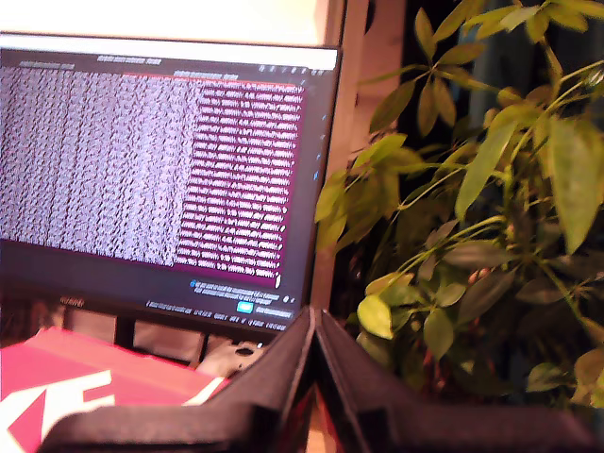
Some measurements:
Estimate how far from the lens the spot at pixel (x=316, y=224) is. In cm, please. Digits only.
45

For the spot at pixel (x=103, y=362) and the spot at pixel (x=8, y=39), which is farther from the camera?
spot at pixel (x=8, y=39)

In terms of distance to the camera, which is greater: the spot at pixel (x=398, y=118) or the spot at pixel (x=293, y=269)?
spot at pixel (x=398, y=118)

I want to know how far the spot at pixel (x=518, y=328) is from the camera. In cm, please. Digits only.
40

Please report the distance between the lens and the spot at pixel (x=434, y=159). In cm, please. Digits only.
56

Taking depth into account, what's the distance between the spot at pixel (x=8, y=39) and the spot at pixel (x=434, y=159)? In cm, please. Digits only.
57

